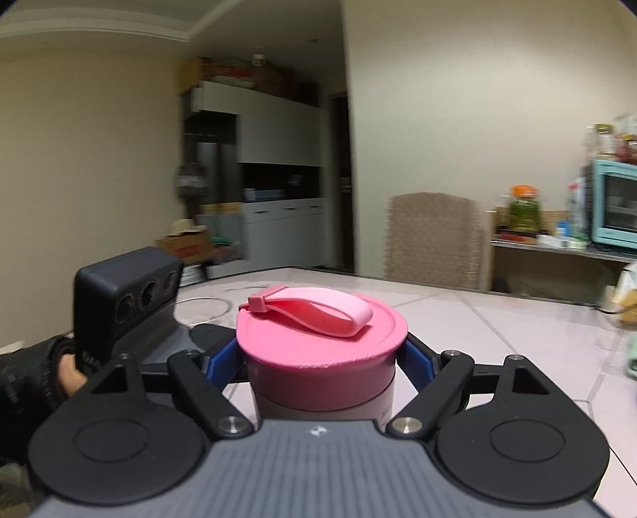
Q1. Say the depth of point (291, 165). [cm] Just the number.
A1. 284.6

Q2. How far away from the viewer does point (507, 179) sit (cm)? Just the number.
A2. 104.7

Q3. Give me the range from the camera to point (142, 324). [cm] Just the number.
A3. 15.9

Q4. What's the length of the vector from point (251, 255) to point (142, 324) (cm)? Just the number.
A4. 245.6

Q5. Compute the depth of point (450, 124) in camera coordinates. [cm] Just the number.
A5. 115.7

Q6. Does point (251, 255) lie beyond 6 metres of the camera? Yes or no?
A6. No

